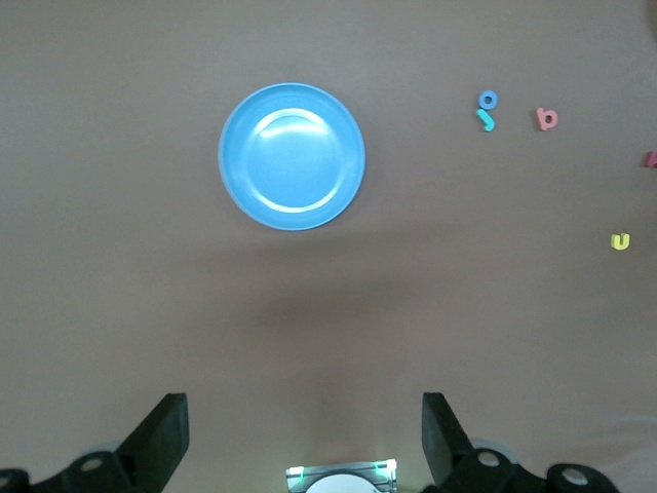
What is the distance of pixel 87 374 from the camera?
63.3 cm

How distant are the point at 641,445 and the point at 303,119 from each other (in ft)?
2.65

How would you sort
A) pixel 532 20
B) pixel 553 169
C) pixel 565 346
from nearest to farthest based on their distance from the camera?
pixel 532 20 → pixel 553 169 → pixel 565 346

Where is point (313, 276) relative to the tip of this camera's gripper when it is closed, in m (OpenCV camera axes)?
(-0.017, -0.023, 0.443)

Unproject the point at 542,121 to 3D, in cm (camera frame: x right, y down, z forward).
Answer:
(29.9, -18.3, 56.0)

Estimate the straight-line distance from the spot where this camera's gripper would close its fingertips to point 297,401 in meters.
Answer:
0.53

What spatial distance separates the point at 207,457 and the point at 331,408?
0.760ft

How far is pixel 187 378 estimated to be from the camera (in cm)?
64.1

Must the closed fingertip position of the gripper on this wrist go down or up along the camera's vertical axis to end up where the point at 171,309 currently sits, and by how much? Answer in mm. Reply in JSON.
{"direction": "down", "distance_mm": 28}

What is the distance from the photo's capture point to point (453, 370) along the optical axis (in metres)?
0.65

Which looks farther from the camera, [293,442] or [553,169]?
[293,442]

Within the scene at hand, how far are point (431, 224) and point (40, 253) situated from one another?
0.58 m

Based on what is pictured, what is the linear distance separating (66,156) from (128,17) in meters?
0.21

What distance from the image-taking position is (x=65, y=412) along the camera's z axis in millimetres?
648

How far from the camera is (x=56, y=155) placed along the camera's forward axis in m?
0.55

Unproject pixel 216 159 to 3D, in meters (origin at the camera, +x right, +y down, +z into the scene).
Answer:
(-0.163, -0.129, 0.561)

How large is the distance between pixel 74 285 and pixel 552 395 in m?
0.80

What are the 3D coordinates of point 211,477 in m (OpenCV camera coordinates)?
(-0.209, 0.395, 0.689)

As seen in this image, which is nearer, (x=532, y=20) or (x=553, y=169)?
(x=532, y=20)

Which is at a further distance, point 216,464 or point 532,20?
point 216,464

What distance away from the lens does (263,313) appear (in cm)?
61.9

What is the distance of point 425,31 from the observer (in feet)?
1.74

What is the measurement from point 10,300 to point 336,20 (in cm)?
62.8

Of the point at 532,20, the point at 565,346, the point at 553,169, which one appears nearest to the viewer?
the point at 532,20

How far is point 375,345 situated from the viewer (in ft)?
2.09

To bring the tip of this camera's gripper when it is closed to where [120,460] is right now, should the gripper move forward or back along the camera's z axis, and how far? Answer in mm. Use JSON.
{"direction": "back", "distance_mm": 54}

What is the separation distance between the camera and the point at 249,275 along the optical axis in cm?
60.3
